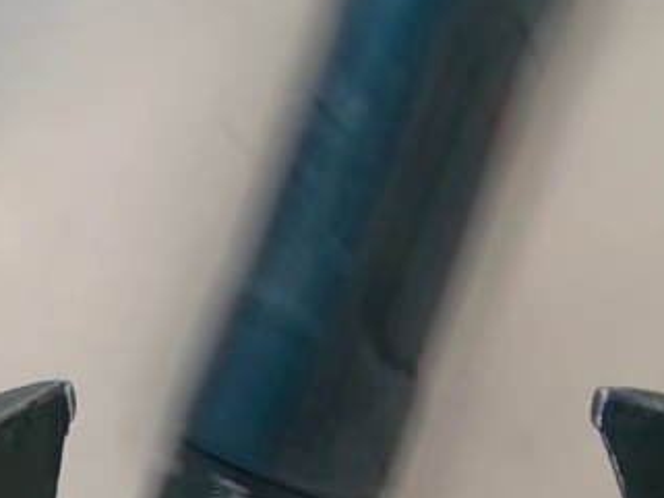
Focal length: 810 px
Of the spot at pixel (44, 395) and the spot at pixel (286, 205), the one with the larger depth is the spot at pixel (286, 205).
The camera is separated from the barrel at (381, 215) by 13.4 centimeters.
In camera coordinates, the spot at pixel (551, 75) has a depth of 15.8 centimeters.
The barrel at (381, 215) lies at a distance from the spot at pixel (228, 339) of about 3.4 centimeters.
